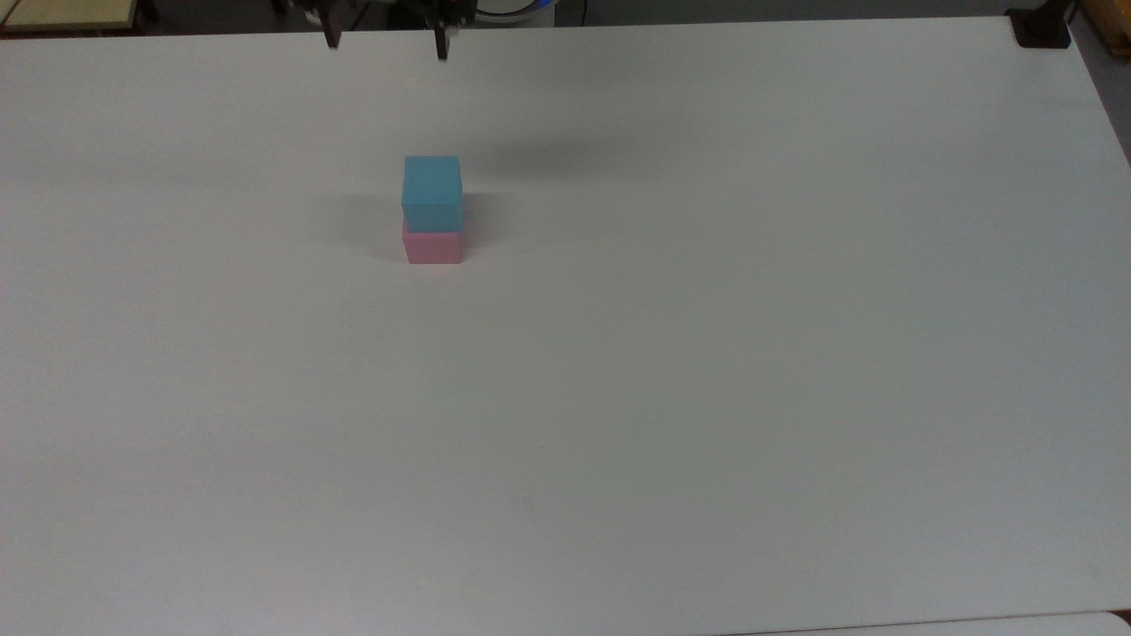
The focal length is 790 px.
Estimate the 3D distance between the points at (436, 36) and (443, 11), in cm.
2.2
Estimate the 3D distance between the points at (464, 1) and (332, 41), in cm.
12.9
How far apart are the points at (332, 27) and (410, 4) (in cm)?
8.9
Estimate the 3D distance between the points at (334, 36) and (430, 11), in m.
0.10
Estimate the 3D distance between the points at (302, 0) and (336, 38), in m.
0.05
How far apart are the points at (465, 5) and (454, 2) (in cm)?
0.8
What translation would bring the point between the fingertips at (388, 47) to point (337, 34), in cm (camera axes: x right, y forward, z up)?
-4.2, -0.2, 1.0
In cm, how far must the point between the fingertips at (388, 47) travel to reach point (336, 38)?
4.4
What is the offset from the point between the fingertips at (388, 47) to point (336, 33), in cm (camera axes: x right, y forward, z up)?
-4.3, -0.6, 1.0
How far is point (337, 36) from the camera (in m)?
0.67
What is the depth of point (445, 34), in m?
0.65
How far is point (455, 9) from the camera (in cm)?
61.3
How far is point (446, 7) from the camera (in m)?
0.63
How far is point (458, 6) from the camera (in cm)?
61.0
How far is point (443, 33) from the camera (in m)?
0.64
